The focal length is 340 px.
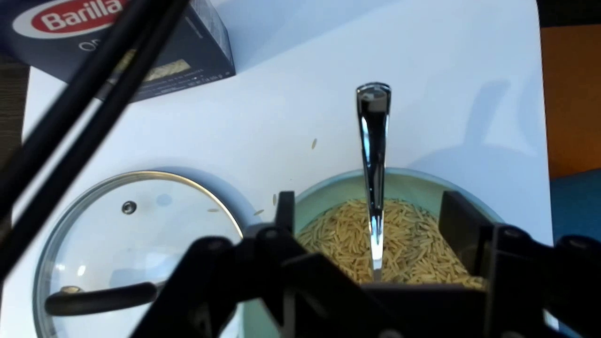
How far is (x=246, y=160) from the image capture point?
26.4 cm

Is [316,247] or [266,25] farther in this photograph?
[266,25]

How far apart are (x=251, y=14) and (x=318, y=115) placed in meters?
0.103

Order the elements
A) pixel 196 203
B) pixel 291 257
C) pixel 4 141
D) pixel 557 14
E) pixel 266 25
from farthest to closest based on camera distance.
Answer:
pixel 4 141
pixel 557 14
pixel 266 25
pixel 196 203
pixel 291 257

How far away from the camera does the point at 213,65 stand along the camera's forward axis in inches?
10.05

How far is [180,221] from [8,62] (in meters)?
1.151

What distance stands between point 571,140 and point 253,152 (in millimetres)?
882

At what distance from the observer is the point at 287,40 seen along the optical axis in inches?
10.89

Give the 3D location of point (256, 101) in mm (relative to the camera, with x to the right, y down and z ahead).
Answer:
(-37, -55, 271)

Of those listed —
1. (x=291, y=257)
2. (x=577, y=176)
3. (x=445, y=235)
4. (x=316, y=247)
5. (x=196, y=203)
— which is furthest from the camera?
(x=577, y=176)

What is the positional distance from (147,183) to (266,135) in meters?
0.099

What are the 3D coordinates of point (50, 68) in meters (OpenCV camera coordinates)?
(-0.156, -0.063, 0.213)

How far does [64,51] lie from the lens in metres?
0.198

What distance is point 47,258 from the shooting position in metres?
0.259

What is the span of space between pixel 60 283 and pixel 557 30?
1.115m

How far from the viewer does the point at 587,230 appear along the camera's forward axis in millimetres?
396

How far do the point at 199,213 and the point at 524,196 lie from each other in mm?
233

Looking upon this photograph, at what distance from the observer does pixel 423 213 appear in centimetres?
21.0

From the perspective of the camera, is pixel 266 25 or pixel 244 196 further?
pixel 266 25

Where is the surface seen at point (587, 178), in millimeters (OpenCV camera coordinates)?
(372, 11, 451)

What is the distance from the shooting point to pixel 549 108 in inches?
33.14

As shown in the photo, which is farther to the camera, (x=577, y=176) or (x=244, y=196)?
(x=577, y=176)

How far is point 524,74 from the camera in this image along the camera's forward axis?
0.254m
